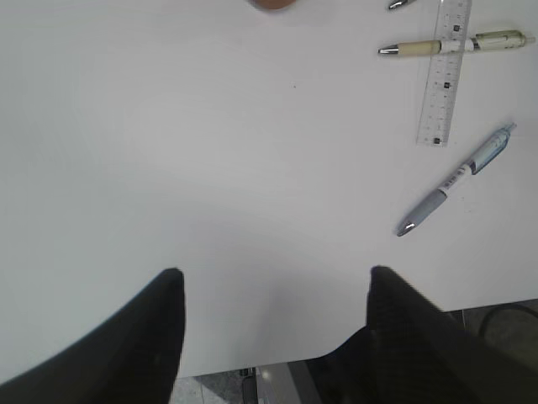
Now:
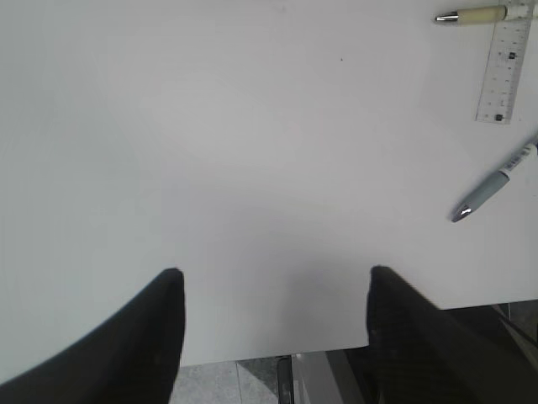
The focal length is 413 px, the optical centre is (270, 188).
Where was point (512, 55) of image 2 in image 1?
[447, 85]
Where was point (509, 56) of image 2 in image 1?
[444, 86]
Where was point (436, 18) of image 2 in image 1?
[380, 51]
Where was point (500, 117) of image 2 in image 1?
[438, 140]
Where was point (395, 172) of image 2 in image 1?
[345, 190]
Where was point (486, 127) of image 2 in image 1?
[425, 150]
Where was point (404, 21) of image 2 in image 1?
[351, 53]
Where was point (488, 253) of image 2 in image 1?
[431, 265]
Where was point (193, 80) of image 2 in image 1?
[154, 103]
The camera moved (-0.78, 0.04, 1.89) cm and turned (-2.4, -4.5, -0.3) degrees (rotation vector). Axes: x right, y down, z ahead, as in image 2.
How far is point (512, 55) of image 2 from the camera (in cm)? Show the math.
Match in image 1: (447, 85)
Lens distortion: small
Corrected for the turn = (447, 85) rotated by (2.4, 4.5, 0.3) degrees = (490, 63)
Shift in x = 490 - 512 = -22 px
Pixels from centre = 490 - 270 = 220 px
Depth = (focal length · move right - pixels from centre · move ahead) / shift = (413 · (-0.78) - 220 · 1.89) / (-22) = (-322.14 - 415.8) / (-22) = -737.94 / (-22) = 33.5 cm
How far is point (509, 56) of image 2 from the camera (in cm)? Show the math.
Match in image 1: (444, 86)
Lens distortion: small
Corrected for the turn = (444, 86) rotated by (2.4, 4.5, 0.3) degrees = (487, 64)
Shift in x = 487 - 509 = -22 px
Pixels from centre = 487 - 270 = 217 px
Depth = (focal length · move right - pixels from centre · move ahead) / shift = (413 · (-0.78) - 217 · 1.89) / (-22) = (-322.14 - 410.13) / (-22) = -732.27 / (-22) = 33.3 cm
